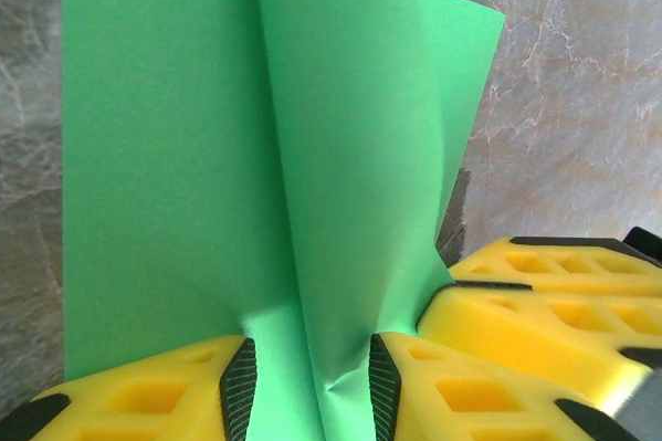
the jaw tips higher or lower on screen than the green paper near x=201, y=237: lower
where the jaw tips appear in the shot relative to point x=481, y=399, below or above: above
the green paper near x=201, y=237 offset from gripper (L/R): 1.9 cm to the left
